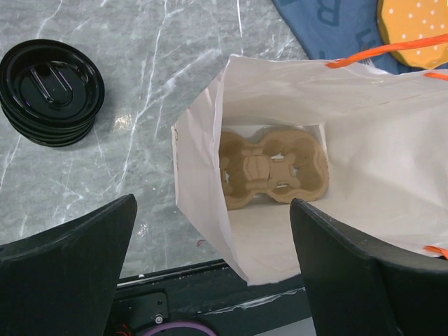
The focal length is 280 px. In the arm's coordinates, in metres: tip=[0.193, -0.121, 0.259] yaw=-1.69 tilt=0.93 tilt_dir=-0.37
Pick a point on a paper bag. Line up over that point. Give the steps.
Paper bag: pixel (379, 122)
Where the gripper would land: (162, 183)
Gap right in the picture ~ 0.207 m
Gap up in the picture ~ 0.071 m
Picture right, in the arm's axes = (cos(yaw), sin(yaw)) = (cos(-1.69), sin(-1.69)) = (-0.119, -0.993)
Picture up, in the arm's axes = (-sin(yaw), cos(yaw)) = (0.993, -0.119)
Move = gap right * picture right + gap up * picture up = 0.207 * (-0.119, -0.993) + 0.071 * (0.993, -0.119) = (0.046, -0.214) m
New position = tip + move = (0.193, -0.121) + (0.046, -0.214) = (0.239, -0.335) m
Length of the move = sqrt(0.046**2 + (-0.214)**2) = 0.219 m
Already lined up (within 0.02 m)? 0.219 >= 0.02, so no
